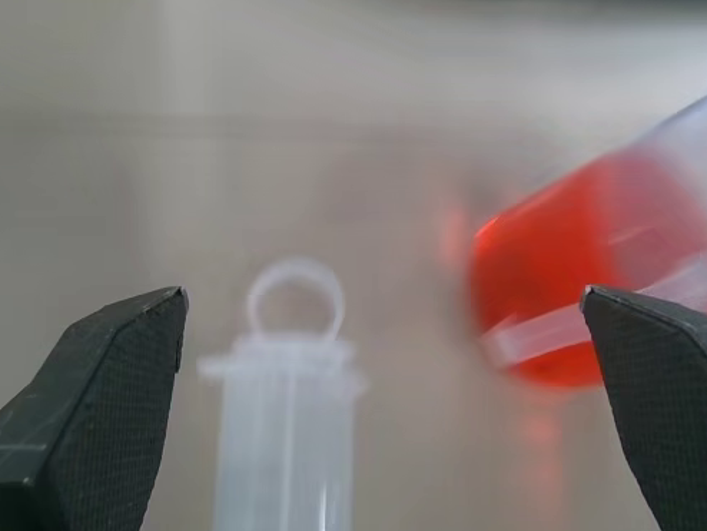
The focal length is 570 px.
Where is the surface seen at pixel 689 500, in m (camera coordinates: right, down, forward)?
(0.042, 0.029, 0.071)

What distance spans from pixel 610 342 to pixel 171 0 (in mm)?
199

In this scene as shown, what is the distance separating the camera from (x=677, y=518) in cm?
7.4

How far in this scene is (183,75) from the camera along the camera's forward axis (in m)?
0.208

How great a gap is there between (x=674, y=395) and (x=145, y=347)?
7.2cm

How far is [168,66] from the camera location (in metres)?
0.205

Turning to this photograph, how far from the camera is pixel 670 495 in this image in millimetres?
75

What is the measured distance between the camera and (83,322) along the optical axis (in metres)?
0.078

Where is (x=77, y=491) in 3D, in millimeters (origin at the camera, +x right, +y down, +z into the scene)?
(-30, 24, 60)

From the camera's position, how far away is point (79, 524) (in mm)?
60

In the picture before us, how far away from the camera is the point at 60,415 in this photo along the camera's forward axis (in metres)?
0.060

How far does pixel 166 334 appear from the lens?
90 mm

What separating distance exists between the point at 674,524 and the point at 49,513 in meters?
0.075

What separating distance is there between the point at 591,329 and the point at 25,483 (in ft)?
0.285

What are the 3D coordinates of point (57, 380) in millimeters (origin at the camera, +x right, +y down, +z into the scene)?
(-34, 13, 65)

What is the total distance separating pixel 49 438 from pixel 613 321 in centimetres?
8.2

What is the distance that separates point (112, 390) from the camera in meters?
0.069
